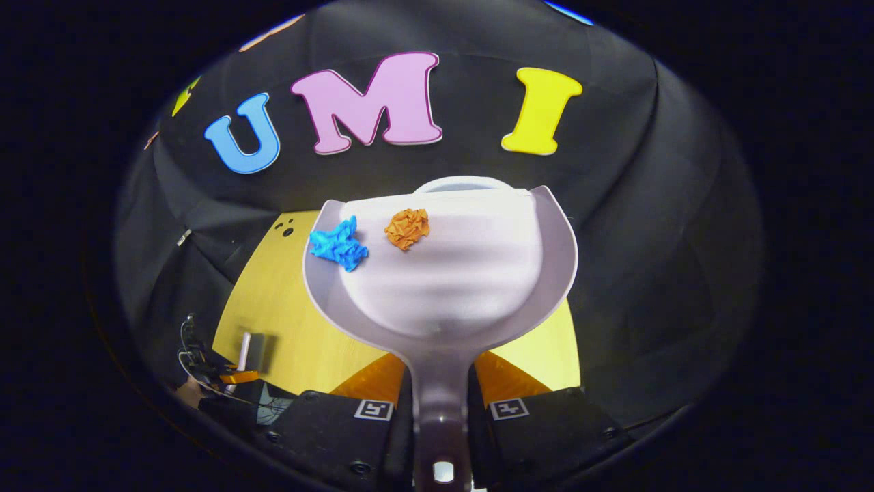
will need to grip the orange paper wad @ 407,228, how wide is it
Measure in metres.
About 0.042 m.
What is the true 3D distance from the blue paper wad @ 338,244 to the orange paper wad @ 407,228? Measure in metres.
About 0.061 m.
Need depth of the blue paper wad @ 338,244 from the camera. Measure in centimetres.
About 16.9 cm.
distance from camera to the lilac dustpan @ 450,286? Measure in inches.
About 6.4 in.
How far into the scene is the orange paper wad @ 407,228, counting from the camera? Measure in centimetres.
About 18.2 cm.
